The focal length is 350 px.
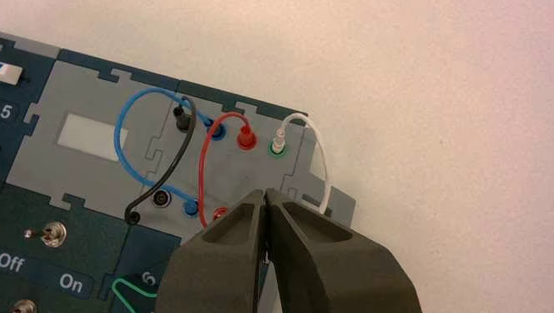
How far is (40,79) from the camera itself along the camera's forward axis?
0.829ft

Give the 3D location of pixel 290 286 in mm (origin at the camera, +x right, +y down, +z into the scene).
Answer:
(4, 40, 110)

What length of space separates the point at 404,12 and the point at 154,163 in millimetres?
299

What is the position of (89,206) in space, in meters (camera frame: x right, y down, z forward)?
(-0.134, 0.036, 0.241)

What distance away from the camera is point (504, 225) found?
344 millimetres

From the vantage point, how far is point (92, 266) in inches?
9.26

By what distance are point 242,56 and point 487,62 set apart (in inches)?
9.76

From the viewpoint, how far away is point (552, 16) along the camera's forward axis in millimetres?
383

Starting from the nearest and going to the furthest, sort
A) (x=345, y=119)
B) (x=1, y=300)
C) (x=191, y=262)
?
(x=191, y=262), (x=1, y=300), (x=345, y=119)

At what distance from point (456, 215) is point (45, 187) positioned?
349 millimetres

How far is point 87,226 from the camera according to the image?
23.9 cm

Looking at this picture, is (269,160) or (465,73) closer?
(269,160)

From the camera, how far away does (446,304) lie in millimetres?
330

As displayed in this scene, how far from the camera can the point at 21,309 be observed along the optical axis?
0.731 ft

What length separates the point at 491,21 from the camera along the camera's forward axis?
0.379 meters

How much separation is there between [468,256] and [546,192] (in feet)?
0.321

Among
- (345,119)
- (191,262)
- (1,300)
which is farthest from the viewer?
(345,119)

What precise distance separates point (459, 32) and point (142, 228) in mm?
360

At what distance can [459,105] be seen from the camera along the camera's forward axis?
0.361 m

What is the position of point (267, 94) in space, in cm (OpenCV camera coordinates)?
(-1.0, -6.2, 35.2)

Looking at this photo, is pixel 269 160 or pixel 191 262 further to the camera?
pixel 269 160

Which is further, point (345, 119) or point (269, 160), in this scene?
point (345, 119)

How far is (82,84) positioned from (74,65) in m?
0.018
